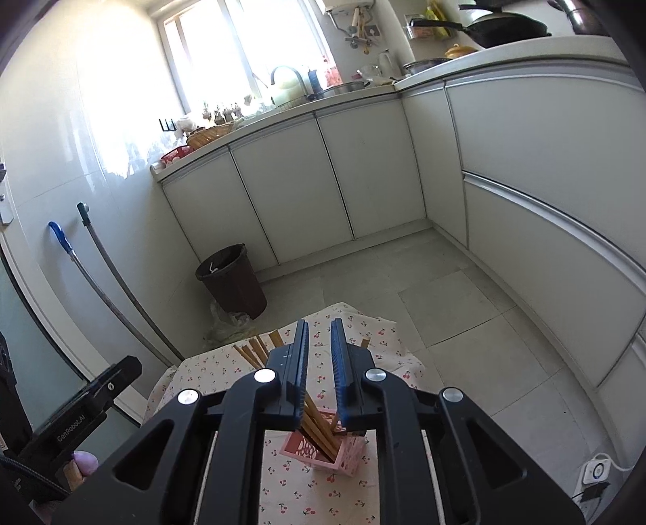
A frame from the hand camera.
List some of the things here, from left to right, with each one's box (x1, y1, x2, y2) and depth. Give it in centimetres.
- wicker basket: [187, 122, 234, 150], 100.9 cm
- brown trash can: [195, 244, 267, 319], 95.8 cm
- clear plastic bag: [205, 301, 255, 350], 99.4 cm
- pink plastic basket: [280, 408, 365, 477], 25.3 cm
- stainless steel pot: [320, 81, 367, 98], 99.9 cm

